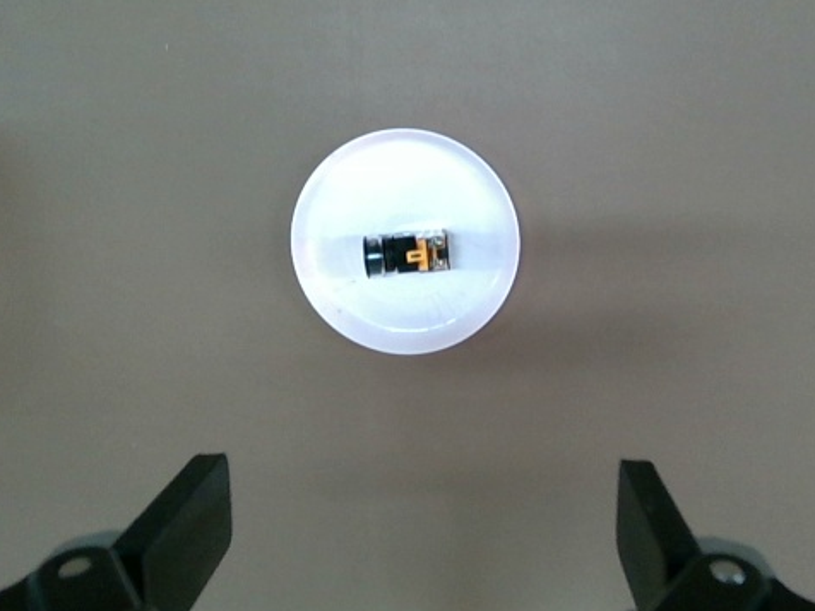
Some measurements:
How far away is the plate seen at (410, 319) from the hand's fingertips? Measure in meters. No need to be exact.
about 0.40 meters

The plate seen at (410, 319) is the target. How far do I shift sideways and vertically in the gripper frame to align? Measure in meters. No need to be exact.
0.04 meters to the left and 0.06 meters down

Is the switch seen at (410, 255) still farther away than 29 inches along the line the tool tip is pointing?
no

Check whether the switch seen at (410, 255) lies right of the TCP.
no

